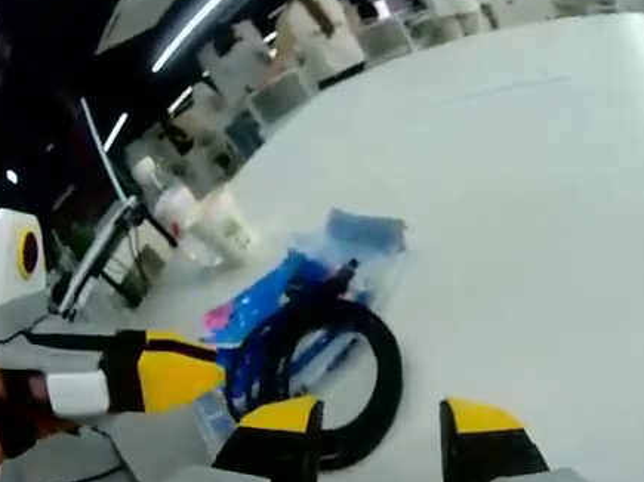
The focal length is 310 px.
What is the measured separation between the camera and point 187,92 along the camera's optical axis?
413.5 centimetres

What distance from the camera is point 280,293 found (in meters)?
0.251

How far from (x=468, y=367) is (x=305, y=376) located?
97mm

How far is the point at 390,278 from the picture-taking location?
21.6cm

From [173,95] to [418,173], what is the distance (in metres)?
5.083

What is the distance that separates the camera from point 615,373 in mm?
84

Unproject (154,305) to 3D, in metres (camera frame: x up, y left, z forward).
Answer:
(-0.105, 0.290, 0.475)

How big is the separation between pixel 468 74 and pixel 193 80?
477.8 cm

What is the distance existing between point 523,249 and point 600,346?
8.2 cm

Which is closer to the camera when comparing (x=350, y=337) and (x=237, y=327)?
(x=350, y=337)

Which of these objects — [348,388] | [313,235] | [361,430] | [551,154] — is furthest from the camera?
[313,235]

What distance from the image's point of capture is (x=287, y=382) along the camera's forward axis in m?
0.179

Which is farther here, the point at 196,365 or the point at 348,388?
the point at 348,388

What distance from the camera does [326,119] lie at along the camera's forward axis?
2.285ft

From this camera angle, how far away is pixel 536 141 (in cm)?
22.9

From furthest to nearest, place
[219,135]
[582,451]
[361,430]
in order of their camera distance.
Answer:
[219,135]
[361,430]
[582,451]

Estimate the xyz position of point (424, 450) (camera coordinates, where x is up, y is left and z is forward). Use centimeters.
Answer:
(-10.0, -4.5, 11.9)

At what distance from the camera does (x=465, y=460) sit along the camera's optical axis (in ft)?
0.192

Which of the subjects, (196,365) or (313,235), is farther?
(313,235)

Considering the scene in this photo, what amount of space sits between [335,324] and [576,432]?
5.93 inches

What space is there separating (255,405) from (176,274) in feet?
1.300

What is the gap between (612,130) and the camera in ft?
0.583

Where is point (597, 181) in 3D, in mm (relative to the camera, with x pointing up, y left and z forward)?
(47, -195, 159)
